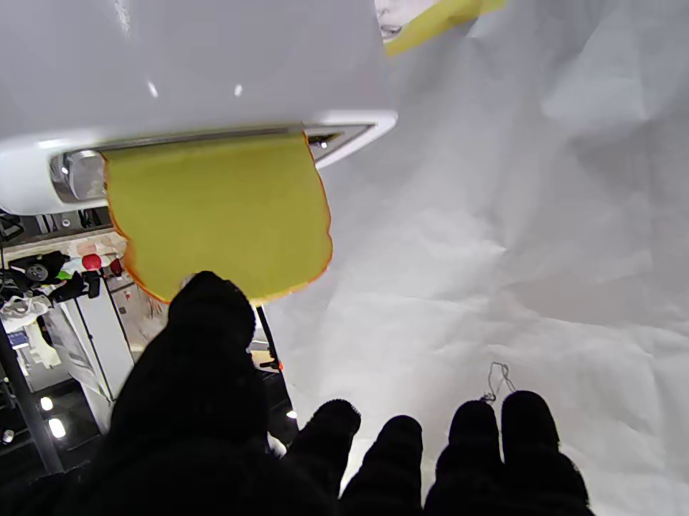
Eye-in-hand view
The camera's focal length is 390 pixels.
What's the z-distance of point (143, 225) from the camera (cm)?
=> About 18.1 centimeters
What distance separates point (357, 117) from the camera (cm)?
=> About 21.8 centimeters
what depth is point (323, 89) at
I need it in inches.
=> About 8.0 inches
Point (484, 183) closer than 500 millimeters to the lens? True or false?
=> False
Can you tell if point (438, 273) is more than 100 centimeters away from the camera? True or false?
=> False
